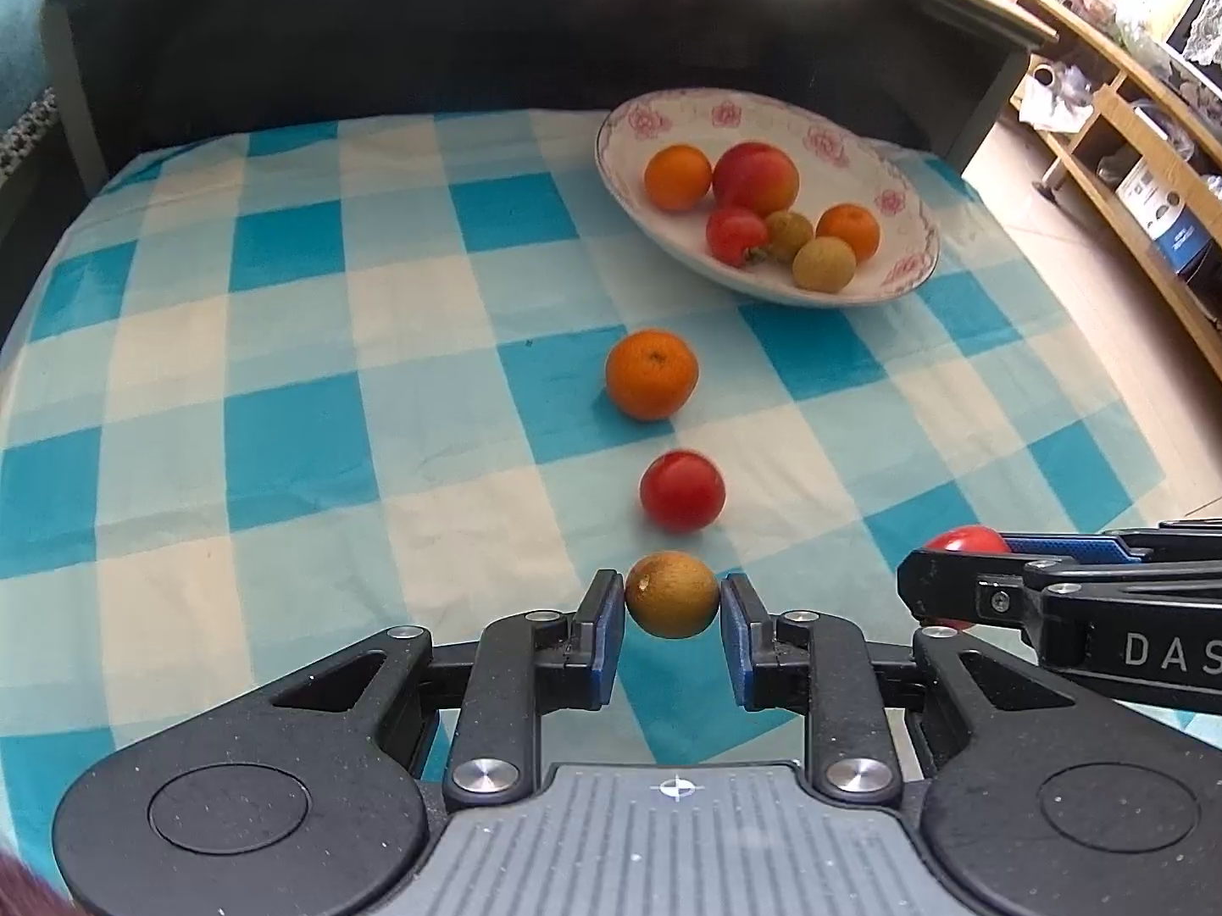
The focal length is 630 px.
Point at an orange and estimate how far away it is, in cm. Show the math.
Position in the image: (652, 369)
Endpoints: (614, 403), (686, 344)
Span in the image = sqrt((686 - 614)**2 + (403 - 344)**2) = 93 px
Real span ~ 3.4 cm
Depth = focal length * real span / span in the image = 630 * 3.4 / 93 = 23.0 cm
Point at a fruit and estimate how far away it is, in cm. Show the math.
Position in the image: (670, 586)
Endpoints: (671, 551), (671, 638)
Span in the image = 638 - 551 = 87 px
Real span ~ 2.1 cm
Depth = focal length * real span / span in the image = 630 * 2.1 / 87 = 15.2 cm
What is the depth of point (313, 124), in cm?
28.8
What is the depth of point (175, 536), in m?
0.162
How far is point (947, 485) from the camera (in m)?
0.258
